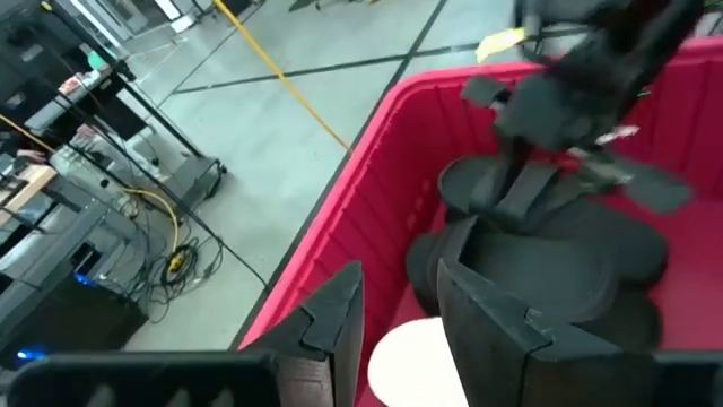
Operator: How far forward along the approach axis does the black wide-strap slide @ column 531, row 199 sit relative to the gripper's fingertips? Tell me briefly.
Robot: That'd be 26.9 cm.
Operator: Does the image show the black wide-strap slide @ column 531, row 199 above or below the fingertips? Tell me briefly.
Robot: In the image, the black wide-strap slide @ column 531, row 199 is above the fingertips.
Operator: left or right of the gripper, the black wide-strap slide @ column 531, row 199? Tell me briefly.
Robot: Looks like right.
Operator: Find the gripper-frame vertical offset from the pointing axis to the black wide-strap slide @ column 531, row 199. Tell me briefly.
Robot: It's 6.8 cm down in the gripper's frame.
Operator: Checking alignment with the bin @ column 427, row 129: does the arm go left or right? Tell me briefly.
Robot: I'd say right.
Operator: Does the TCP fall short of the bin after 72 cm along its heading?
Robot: No
